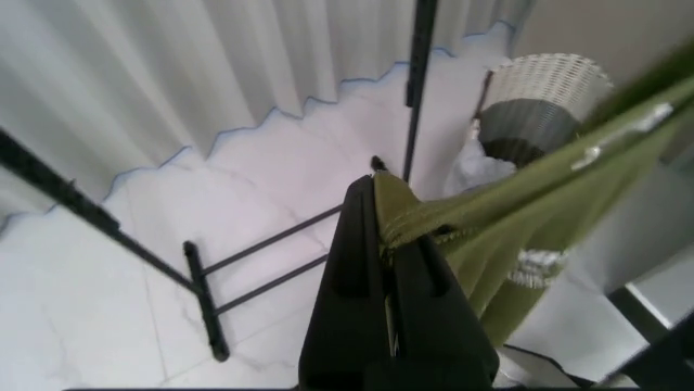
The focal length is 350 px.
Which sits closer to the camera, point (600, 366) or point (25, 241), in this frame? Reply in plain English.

Should be point (600, 366).

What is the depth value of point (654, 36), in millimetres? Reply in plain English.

1147 mm.

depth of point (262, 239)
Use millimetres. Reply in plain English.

1185 mm, roughly.

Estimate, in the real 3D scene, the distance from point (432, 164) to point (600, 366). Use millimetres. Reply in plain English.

roughly 781 mm

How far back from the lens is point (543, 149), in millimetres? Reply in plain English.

1116 mm or so.

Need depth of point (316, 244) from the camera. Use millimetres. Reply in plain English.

Around 1164 mm.

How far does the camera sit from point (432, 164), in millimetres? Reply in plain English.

1317 mm.

